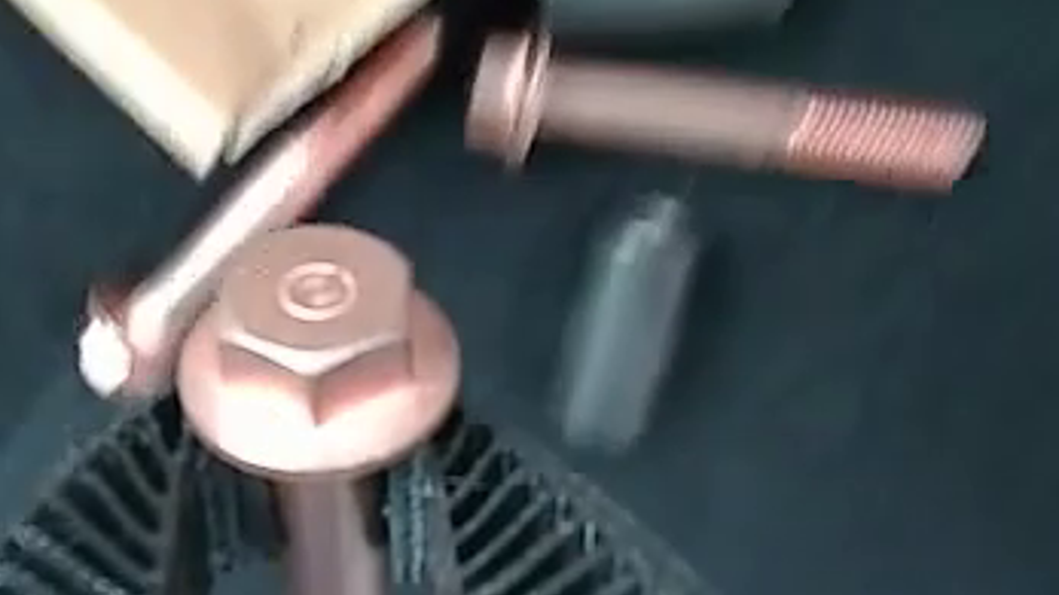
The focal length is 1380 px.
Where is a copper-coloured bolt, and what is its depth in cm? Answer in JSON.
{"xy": [318, 367], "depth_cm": 11.1}
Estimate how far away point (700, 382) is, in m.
0.22
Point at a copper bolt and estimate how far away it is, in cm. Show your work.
Position in the image: (602, 105)
Endpoints: (472, 95), (983, 129)
Size in the image = √((983 − 472)² + (129 − 95)²) = 512 px
Physical size ≈ 7.4 cm
Depth = focal length × physical size / size in the image = 1380 × 7.4 / 512 = 19.9 cm
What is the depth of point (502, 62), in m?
0.20
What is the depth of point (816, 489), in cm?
22.1
